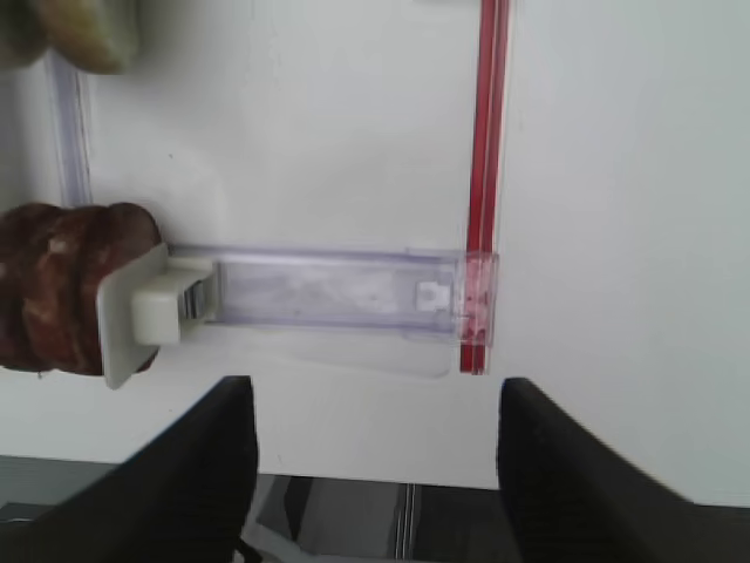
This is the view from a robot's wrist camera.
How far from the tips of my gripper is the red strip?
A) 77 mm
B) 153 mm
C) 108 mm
B) 153 mm
